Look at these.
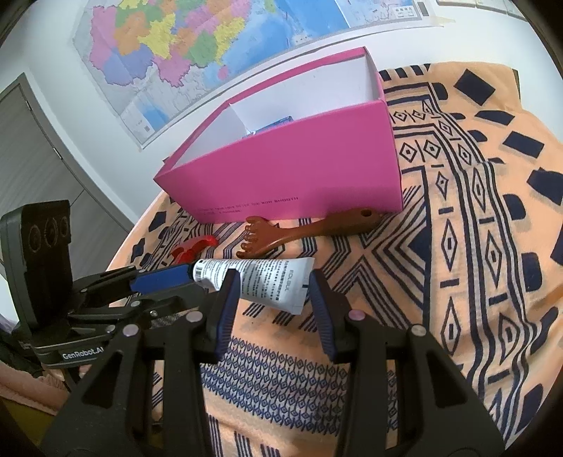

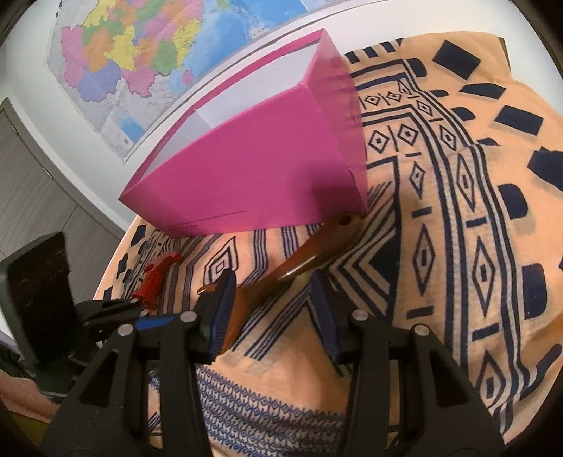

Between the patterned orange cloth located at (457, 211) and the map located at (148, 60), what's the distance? 57.5 cm
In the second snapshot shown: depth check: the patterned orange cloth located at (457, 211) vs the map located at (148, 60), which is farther the map
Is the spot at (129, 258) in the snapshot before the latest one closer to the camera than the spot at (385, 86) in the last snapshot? no
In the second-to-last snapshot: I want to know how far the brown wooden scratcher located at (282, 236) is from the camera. 21.2 cm
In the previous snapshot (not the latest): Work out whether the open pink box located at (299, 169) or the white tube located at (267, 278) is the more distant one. the open pink box
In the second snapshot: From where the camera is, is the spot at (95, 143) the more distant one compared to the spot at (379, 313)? yes
